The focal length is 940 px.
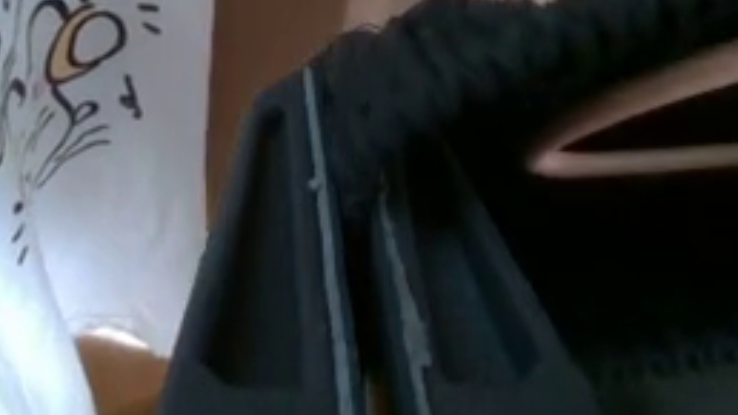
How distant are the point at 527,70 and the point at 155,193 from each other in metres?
0.559

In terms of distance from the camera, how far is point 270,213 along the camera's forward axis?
0.105 m

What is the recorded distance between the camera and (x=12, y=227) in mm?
386

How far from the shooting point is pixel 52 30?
462 mm

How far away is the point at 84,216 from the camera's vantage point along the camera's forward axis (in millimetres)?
621

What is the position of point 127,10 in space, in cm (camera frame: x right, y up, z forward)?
(-13.0, 10.7, 48.4)

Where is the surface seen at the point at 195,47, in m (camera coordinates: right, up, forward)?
(-0.108, 0.100, 0.563)

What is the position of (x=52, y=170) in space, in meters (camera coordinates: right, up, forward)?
(-0.199, 0.024, 0.566)

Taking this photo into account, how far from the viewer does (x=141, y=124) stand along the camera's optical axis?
57.7 centimetres

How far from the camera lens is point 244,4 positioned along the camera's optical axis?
74.8 cm

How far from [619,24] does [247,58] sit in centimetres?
71.7

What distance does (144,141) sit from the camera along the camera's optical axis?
595 millimetres

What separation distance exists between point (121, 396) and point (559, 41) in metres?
1.087

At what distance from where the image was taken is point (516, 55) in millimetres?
116

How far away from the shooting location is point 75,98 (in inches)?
20.99
